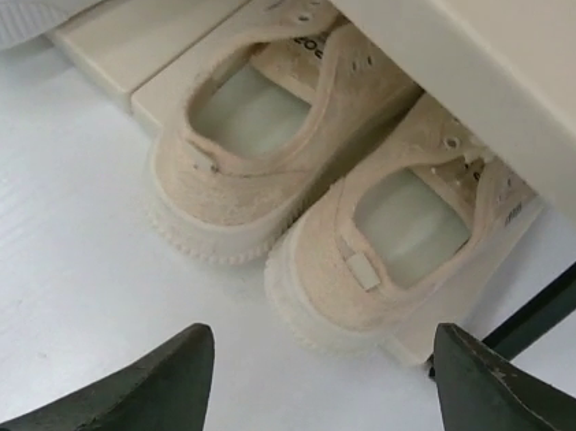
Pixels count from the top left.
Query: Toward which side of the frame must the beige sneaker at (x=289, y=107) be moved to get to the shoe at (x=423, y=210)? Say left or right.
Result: right
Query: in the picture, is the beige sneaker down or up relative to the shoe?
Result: up
